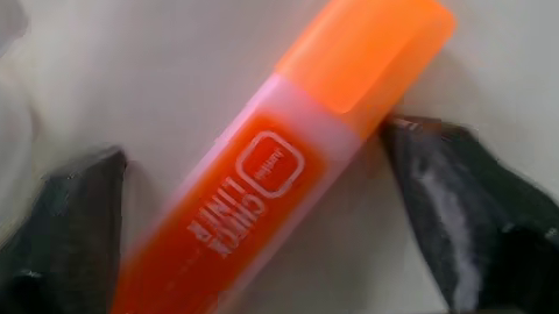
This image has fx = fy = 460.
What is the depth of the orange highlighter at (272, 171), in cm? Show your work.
Real size ~ 2.3 cm
Opposite edges: (223, 132), (313, 203)
Apparent size = sqrt((313 - 223)**2 + (203 - 132)**2) = 115 px
Depth = focal length * real size / apparent size = 460 * 2.3 / 115 = 9.2 cm
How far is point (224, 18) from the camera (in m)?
0.108
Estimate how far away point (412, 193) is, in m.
0.084
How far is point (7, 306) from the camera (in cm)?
6.2
